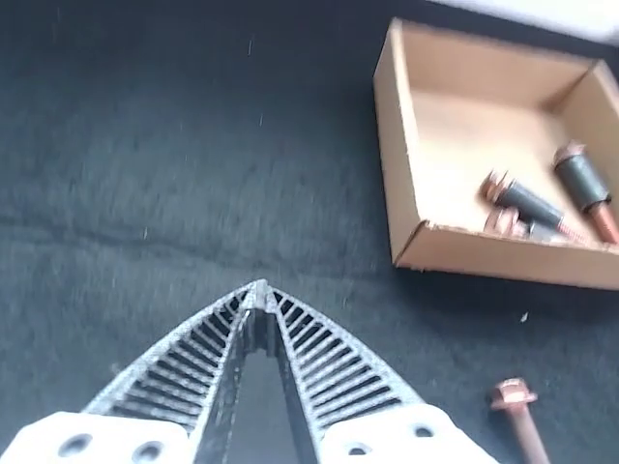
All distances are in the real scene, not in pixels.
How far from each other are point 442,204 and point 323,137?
82 mm

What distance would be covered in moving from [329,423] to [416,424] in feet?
0.049

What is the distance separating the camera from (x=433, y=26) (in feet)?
1.251

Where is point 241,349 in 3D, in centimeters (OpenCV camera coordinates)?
(-1.5, 3.0, 10.9)

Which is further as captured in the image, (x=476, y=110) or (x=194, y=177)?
(x=476, y=110)

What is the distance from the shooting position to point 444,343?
0.206 meters

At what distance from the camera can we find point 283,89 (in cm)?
29.2

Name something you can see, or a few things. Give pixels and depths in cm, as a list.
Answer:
- loose bolt (517, 415): 19.1 cm
- box (397, 145): 24.2 cm

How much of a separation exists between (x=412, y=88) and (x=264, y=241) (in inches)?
6.33

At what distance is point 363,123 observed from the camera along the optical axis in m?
0.289

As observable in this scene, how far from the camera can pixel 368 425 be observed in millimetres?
75

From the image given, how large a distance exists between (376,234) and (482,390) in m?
0.089

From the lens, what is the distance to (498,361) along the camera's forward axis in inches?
8.14

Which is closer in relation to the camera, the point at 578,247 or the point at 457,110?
the point at 578,247

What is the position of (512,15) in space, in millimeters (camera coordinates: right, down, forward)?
(192, -192, 400)

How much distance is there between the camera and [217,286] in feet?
0.651

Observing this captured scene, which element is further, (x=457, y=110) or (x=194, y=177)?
(x=457, y=110)

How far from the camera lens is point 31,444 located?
69mm
